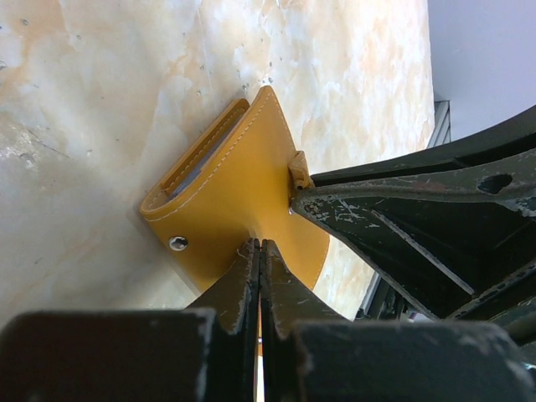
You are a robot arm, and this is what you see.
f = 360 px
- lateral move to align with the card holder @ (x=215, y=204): 16 millimetres to the left.
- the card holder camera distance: 129 millimetres.
